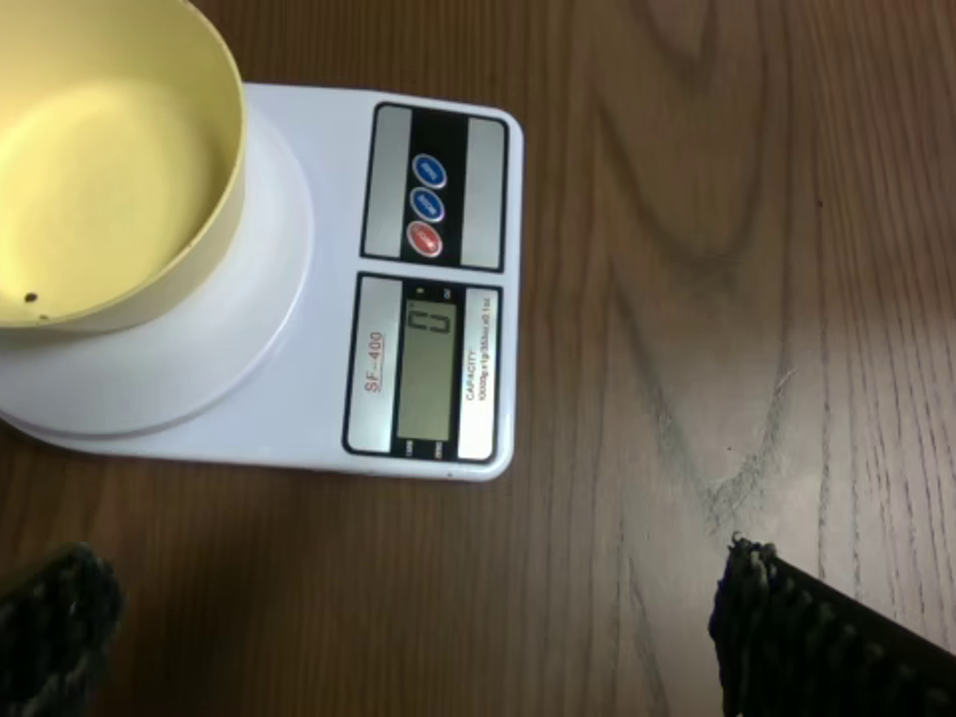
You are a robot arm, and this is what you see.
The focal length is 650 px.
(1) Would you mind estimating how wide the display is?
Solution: 1.9 cm.
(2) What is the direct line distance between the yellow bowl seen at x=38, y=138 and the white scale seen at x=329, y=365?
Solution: 13.1 cm.
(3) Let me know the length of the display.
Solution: 5.1 cm.
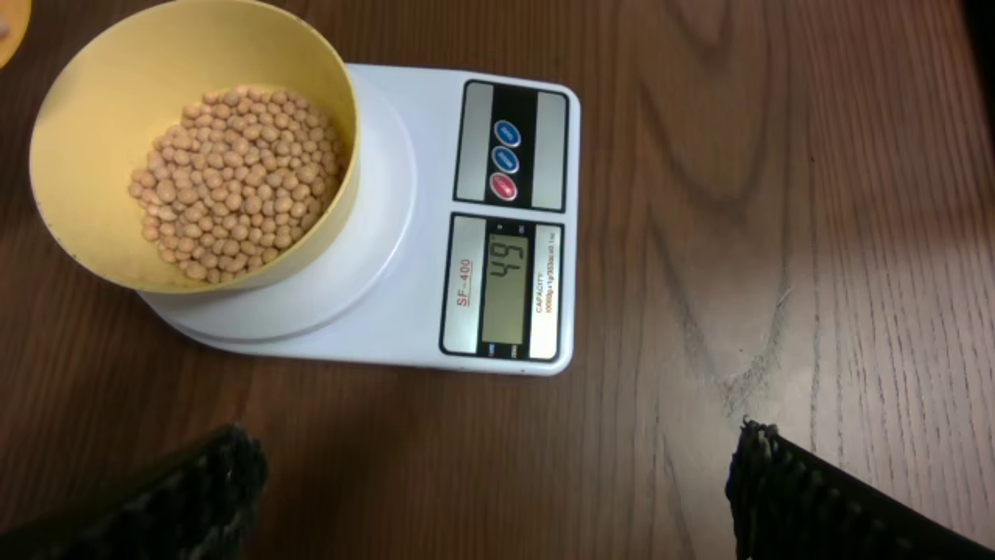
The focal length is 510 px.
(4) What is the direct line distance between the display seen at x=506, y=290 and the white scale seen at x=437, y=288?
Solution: 3.2 cm.
